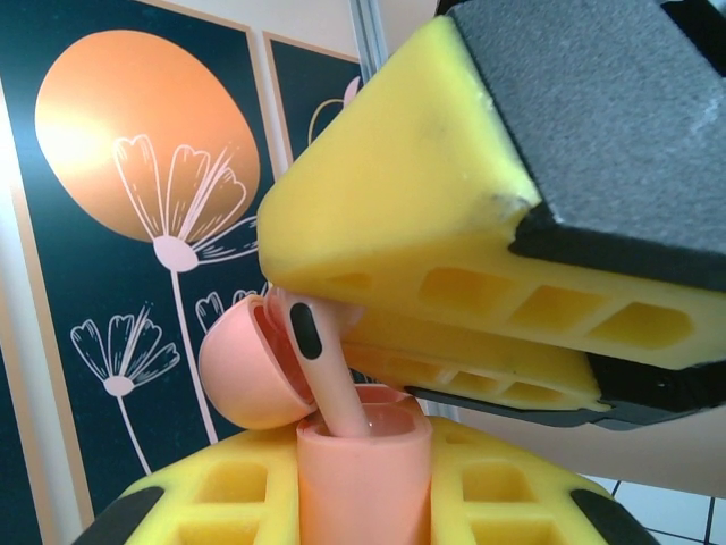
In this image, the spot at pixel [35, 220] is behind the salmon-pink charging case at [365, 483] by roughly fifteen inches.
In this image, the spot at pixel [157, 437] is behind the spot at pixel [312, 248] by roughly seventeen inches.
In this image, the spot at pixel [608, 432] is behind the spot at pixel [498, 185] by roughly twenty-four inches.
